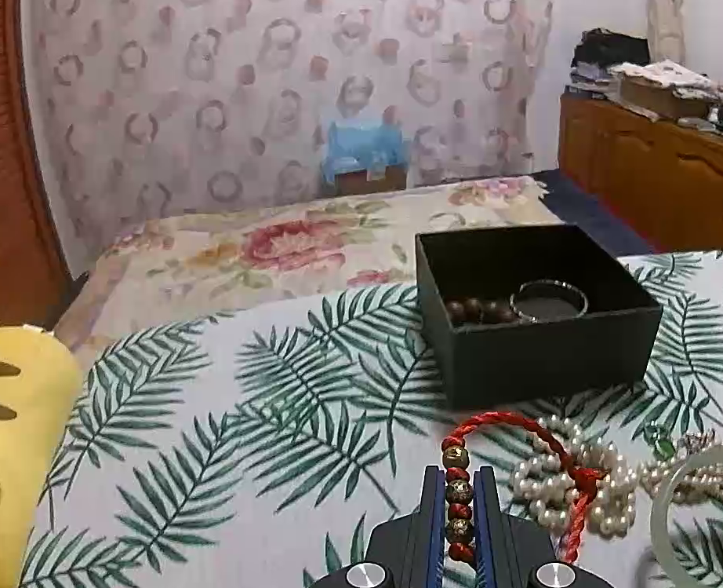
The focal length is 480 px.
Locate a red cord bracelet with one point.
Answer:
(463, 509)

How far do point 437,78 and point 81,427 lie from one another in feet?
6.850

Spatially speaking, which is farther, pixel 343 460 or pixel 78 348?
pixel 78 348

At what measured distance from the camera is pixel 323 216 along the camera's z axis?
4.476ft

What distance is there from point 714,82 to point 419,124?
4.291 ft

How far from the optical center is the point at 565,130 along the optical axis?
2146 mm

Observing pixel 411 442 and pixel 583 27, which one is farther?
pixel 583 27

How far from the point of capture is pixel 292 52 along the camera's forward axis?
188.5 cm

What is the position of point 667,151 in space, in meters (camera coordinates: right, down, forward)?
(1.094, -0.577, 1.479)

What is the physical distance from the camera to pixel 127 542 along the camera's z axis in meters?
0.210

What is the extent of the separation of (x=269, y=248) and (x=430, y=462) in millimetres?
1044

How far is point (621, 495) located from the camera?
190 millimetres

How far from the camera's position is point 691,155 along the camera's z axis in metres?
1.360

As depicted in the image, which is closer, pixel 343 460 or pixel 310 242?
pixel 343 460

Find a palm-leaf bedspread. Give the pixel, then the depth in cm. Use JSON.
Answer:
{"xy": [210, 425], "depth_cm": 28.1}

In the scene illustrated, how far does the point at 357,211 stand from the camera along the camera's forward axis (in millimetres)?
1367

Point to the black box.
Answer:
[534,308]

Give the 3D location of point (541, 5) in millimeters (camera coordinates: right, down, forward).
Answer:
(749, -1390, 1867)

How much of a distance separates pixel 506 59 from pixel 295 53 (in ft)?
3.076

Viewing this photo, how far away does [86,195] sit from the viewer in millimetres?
1951
